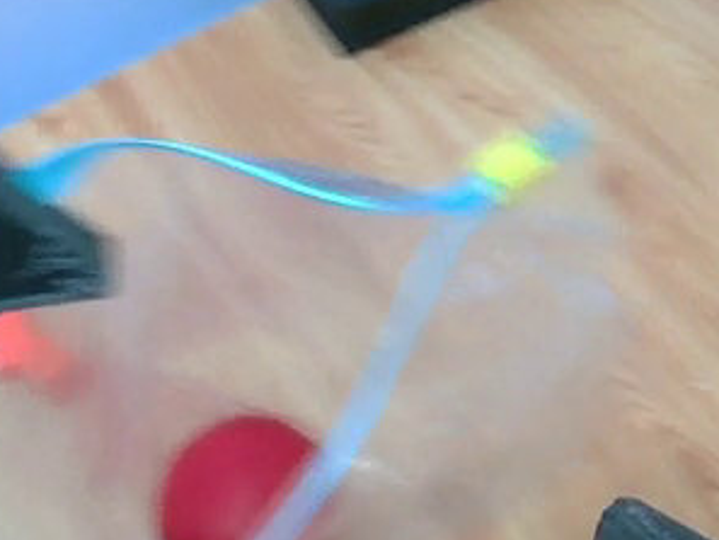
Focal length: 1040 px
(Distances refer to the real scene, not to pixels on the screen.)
Can you estimate how far the spot at pixel (533,124) is from the spot at pixel (330,371)? A rough figure will do.
8 in.
how far away is the spot at pixel (533,124) from the camera in this shot
A rough figure will do.
26 in.
What's the z-distance of the spot at pixel (386,512) from the camera? A rough figure will do.
20 in.
what's the real distance the spot at pixel (386,512) to the spot at pixel (507,289)
A rough figure will do.
6 in.
How long would a straight line from the spot at pixel (502,386) to the spot at pixel (562,168) be? A rough figure will do.
6 in.
how far away is the spot at pixel (507,289) from the camera in this shot
A rough figure will do.
23 in.
